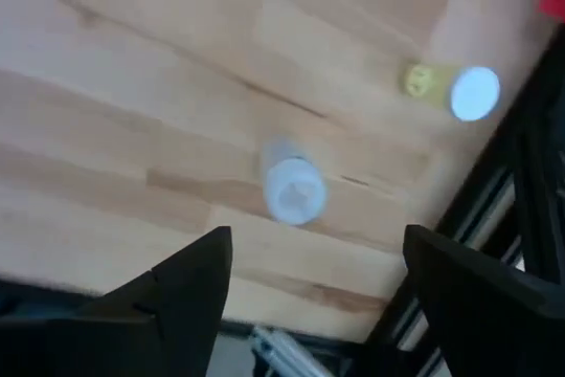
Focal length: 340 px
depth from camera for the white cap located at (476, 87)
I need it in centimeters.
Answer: In camera coordinates, the white cap located at (476, 87) has a depth of 16.8 cm.
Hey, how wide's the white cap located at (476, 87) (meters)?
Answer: The physical width of the white cap located at (476, 87) comes out to 0.025 m.
